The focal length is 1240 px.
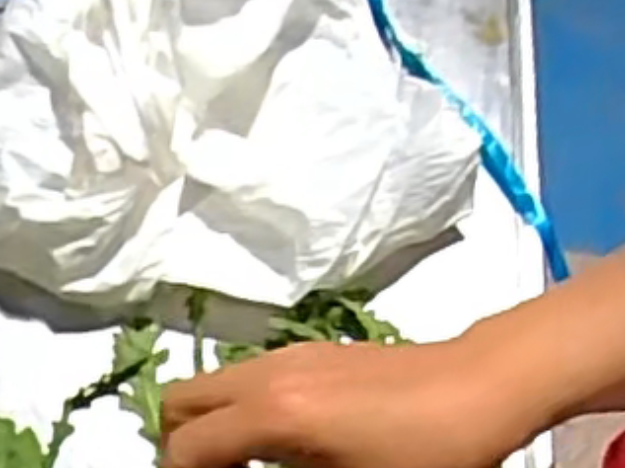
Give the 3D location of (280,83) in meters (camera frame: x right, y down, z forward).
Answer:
(-0.016, -0.074, 0.615)

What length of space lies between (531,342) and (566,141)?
4.202ft

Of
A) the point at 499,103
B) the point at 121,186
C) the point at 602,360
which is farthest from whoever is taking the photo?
the point at 499,103

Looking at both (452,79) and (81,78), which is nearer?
(81,78)

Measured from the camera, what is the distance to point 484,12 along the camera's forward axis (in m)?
0.68

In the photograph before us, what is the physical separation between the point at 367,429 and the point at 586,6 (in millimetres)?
1379

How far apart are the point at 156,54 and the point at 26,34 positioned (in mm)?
70

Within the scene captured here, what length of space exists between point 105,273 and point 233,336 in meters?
0.07

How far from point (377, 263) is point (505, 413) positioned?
0.532 ft

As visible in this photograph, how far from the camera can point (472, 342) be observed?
448 millimetres

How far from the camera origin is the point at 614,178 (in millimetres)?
1678

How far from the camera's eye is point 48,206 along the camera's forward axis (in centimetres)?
54.8

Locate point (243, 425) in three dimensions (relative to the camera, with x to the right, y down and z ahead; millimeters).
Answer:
(-24, 65, 425)

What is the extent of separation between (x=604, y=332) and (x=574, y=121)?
1284mm

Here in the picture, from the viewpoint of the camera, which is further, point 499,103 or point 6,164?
point 499,103

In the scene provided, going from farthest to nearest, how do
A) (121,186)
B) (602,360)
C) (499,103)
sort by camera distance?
(499,103) > (121,186) > (602,360)

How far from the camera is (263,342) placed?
22.48 inches

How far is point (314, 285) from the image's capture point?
0.55 meters

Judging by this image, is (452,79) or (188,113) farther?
(452,79)

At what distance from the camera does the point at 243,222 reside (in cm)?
58.8

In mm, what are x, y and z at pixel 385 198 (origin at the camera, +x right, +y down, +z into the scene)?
(33, -16, 566)

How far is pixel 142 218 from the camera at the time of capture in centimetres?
56.8

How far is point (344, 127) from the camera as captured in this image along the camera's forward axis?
1.968ft
